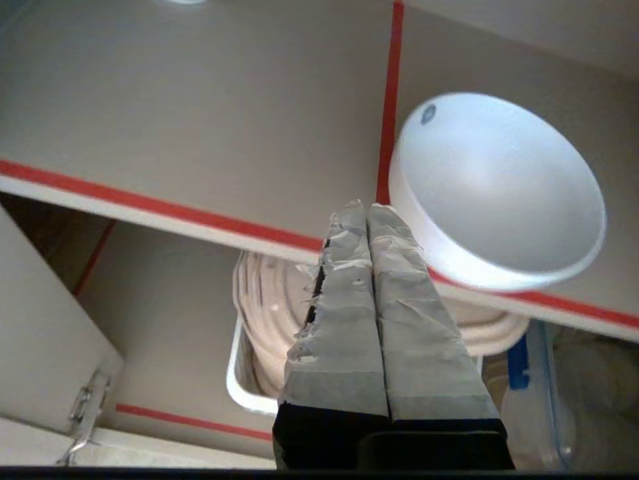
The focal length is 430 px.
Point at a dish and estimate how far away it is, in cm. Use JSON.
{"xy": [494, 193], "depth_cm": 26.2}
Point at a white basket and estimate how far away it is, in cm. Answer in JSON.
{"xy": [237, 378], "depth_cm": 41.5}
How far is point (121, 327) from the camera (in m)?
0.612
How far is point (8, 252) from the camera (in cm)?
26.9
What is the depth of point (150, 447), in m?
0.518
